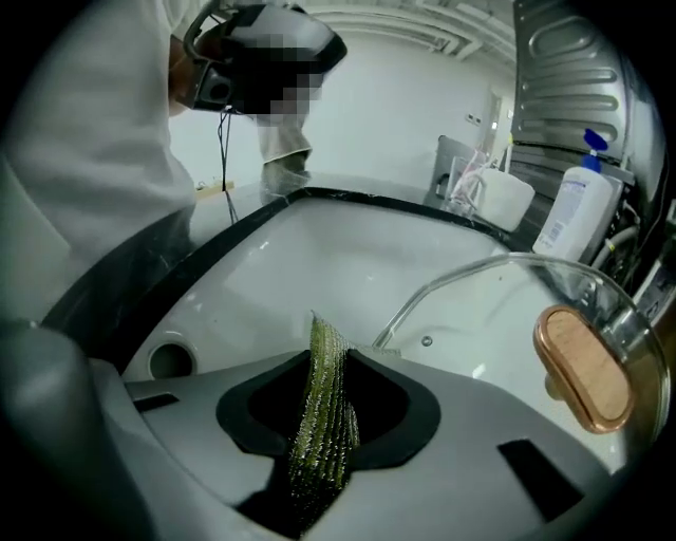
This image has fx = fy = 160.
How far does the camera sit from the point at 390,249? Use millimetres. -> ~213 mm
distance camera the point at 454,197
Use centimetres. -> ~29.3 cm
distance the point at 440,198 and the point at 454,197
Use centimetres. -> ~3.5 cm
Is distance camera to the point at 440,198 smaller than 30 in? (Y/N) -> Y
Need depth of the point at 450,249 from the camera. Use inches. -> ~8.0 in
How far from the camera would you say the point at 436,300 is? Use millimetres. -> ~178 mm
